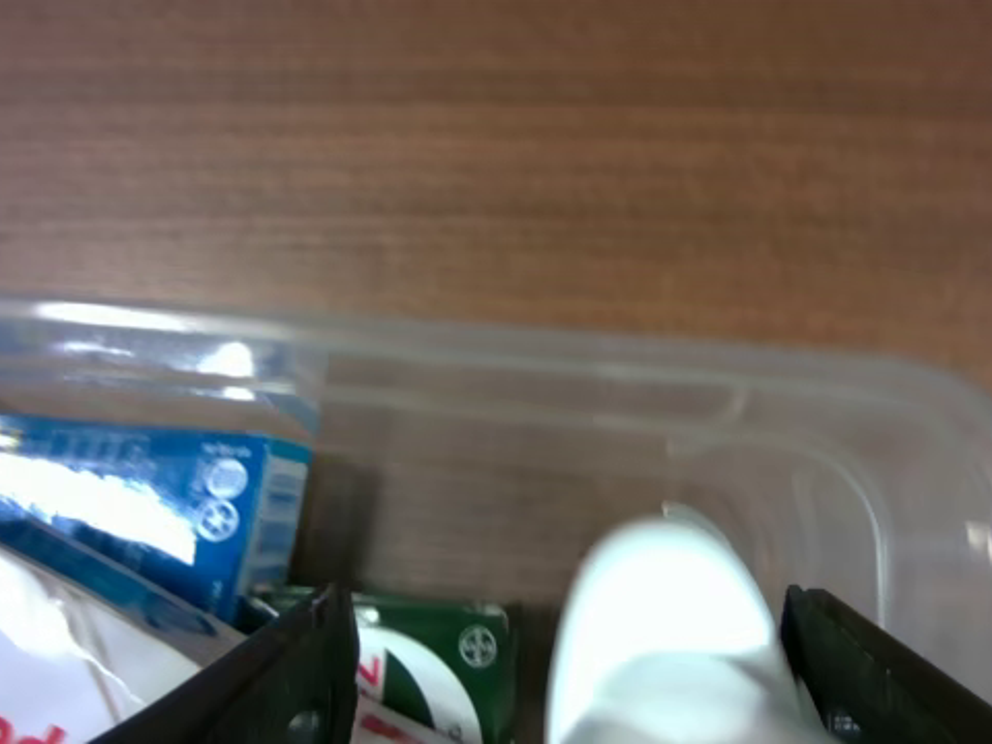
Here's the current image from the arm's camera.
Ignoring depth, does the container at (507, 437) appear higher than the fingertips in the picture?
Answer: yes
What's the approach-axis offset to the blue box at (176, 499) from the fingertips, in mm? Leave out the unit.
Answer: 54
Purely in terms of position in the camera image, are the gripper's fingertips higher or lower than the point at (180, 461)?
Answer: lower
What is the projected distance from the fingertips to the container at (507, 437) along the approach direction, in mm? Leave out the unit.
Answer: 95
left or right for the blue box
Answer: left
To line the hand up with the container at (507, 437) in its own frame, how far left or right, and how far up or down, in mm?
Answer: left 23; down 26
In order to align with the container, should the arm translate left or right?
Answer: left
